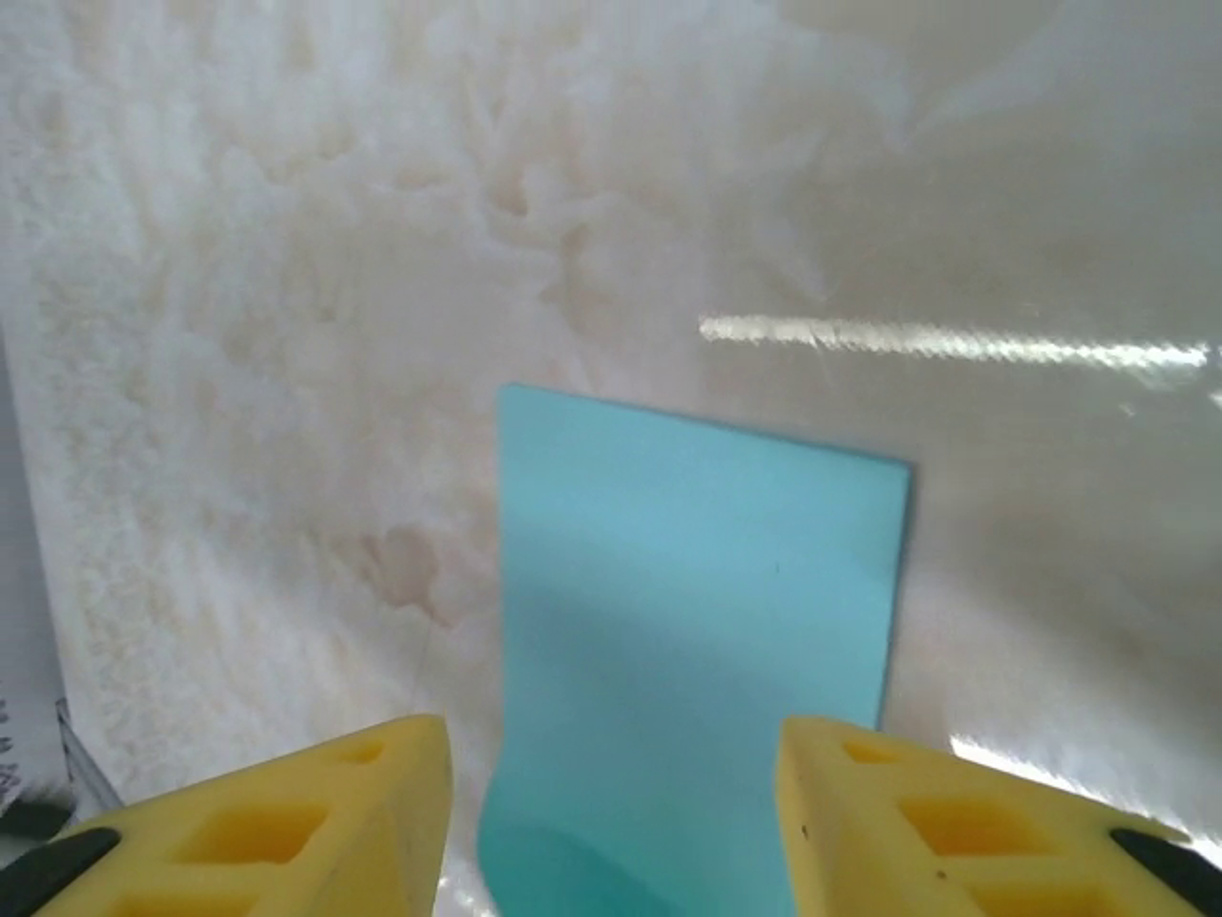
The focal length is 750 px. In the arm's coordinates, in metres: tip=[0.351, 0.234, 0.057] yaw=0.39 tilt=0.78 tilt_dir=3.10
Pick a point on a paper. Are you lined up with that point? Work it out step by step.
Paper: pixel (695, 610)
Where the gripper would land if lowered vertically: (807, 637)
Offset right in the picture ≈ -0.023 m
Offset up in the picture ≈ -0.001 m
Picture right, in the arm's axes = (cos(yaw), sin(yaw)) = (cos(0.39), sin(0.39)) = (0.925, 0.380)
Picture up, in the arm's axes = (-sin(yaw), cos(yaw)) = (-0.380, 0.925)
Move = offset right × picture right + offset up × picture up = -0.023 × (0.925, 0.380) + (-0.001) × (-0.380, 0.925) = (-0.021, -0.010) m
Goal = tip + move = (0.351, 0.234) + (-0.021, -0.010) = (0.330, 0.224) m
Distance to move = √((-0.021)² + (-0.010)²) = 0.023 m
Lined up (within 0.02 m)? 0.023 ≥ 0.02, so no
